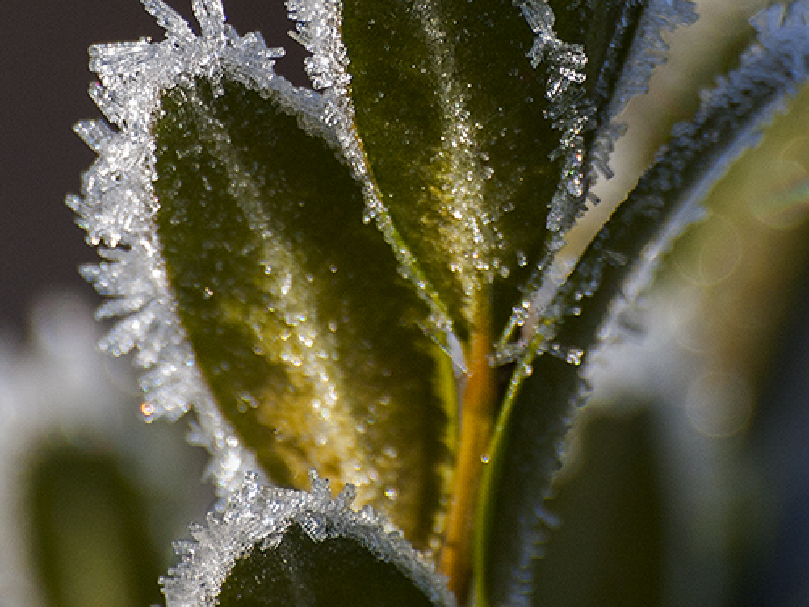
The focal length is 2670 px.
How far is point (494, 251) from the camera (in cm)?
7.5
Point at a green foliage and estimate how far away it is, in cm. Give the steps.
Position in the image: (299, 302)
Endpoints: (183, 81), (423, 541)
Size in the image = √((423 − 183)² + (541 − 81)²) = 519 px
Real size ≈ 1.5 cm
Depth = focal length × real size ÷ size in the image = 2670 × 1.5 ÷ 519 = 7.7 cm
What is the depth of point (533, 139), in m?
0.074
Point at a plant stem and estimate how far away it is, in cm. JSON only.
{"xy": [470, 459], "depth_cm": 7.9}
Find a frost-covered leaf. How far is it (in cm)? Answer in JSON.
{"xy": [620, 280], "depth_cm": 7.7}
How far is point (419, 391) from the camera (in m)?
0.079
